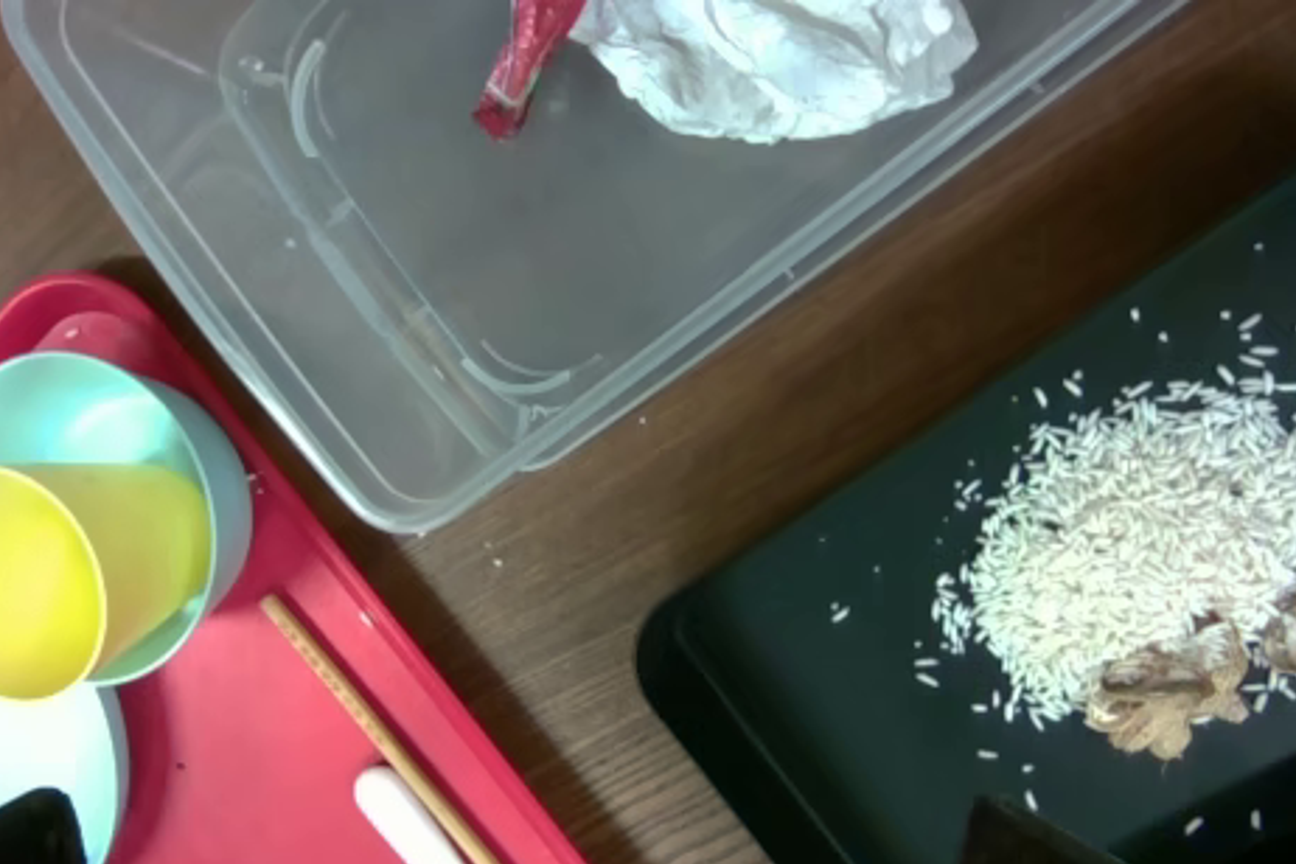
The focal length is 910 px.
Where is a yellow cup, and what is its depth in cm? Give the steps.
Position in the image: (49, 618)
Edges: (57, 464), (57, 691)
Apparent span = 691 - 464 = 227 px
Physical span: about 7.1 cm
Depth = focal length * physical span / apparent span = 910 * 7.1 / 227 = 28.5 cm
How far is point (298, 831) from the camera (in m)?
0.373
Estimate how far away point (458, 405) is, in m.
0.326
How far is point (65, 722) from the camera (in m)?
0.389
